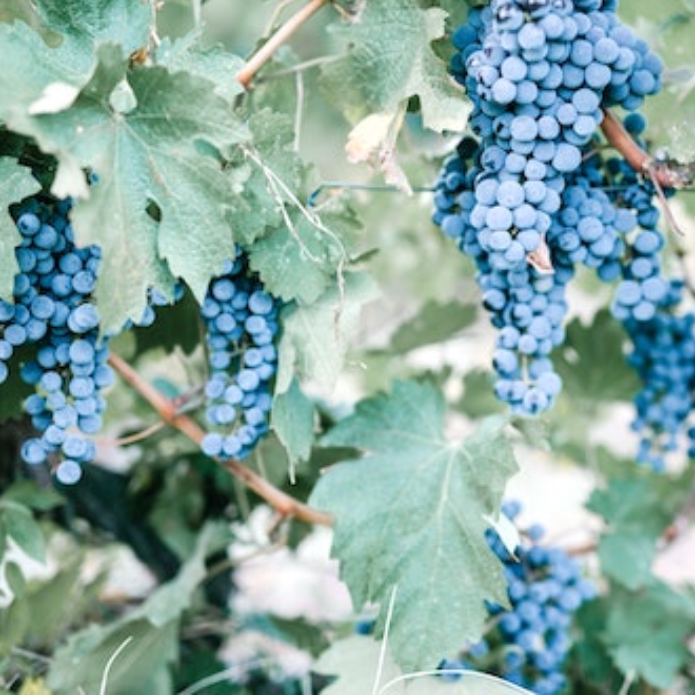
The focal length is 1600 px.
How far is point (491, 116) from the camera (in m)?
0.71
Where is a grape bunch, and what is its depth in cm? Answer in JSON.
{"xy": [540, 161], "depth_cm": 70.3}
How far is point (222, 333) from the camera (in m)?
0.75
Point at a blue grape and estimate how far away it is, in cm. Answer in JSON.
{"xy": [51, 335], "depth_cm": 71.8}
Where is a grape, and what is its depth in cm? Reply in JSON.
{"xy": [239, 359], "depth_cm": 76.4}
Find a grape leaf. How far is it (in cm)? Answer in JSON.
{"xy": [418, 519], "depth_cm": 76.7}
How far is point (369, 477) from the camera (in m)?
0.80
